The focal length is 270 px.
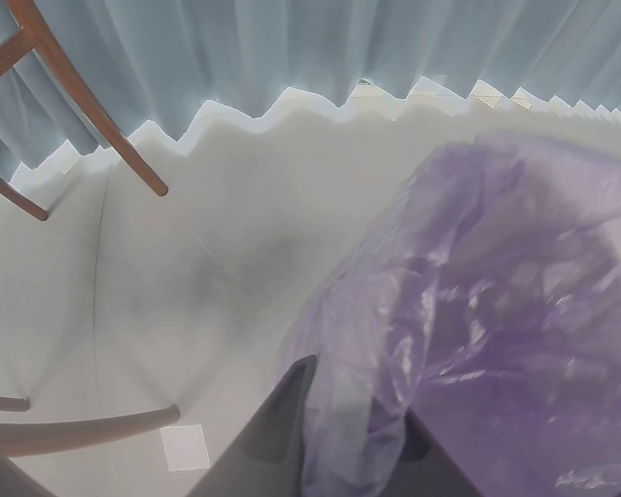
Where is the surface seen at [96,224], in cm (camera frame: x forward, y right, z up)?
(49.4, -47.1, 4.2)

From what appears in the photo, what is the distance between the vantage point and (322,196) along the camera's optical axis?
1.737 feet

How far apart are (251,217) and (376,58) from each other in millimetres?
482

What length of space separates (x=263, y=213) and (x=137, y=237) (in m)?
0.266

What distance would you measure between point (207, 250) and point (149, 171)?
0.190 meters

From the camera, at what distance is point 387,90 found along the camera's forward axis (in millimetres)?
592

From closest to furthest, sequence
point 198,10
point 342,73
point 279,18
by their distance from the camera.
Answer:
1. point 198,10
2. point 279,18
3. point 342,73

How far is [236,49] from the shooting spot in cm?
41.0

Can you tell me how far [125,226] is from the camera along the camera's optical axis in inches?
19.50

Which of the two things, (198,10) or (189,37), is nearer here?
(198,10)

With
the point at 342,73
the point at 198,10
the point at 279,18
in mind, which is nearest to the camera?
the point at 198,10

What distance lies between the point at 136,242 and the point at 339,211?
0.413 m

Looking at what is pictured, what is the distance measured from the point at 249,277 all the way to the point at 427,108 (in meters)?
0.639

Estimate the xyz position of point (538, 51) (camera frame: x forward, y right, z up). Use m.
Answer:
(0.468, 0.646, 0.545)

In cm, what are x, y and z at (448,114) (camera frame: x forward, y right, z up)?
(63.2, 38.7, 37.1)

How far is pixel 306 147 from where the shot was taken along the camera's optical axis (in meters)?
0.571

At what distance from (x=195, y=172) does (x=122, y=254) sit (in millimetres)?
229

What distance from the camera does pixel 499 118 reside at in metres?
0.642

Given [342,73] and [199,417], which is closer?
[199,417]

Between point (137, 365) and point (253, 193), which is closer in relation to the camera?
point (137, 365)

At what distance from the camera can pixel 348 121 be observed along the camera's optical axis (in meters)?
0.605

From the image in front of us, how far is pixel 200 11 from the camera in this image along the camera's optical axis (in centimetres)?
35.9

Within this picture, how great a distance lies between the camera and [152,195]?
522 millimetres
